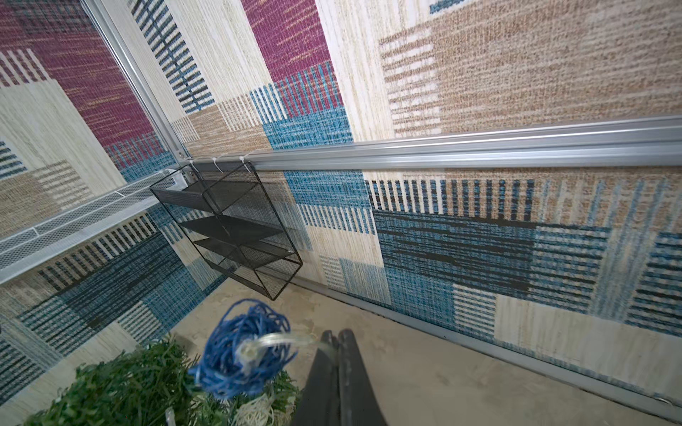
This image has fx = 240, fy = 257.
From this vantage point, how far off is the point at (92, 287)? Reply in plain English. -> About 0.636 meters.
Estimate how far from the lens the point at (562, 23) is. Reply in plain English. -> I'd estimate 0.221 meters.
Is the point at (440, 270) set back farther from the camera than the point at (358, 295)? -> nope
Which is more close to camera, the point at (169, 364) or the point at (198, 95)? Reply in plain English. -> It's the point at (169, 364).
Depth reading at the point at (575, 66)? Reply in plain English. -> Around 0.231 meters.
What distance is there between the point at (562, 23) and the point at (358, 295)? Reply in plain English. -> approx 0.597 meters
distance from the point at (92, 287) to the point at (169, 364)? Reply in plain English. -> Best guess: 0.647 meters.
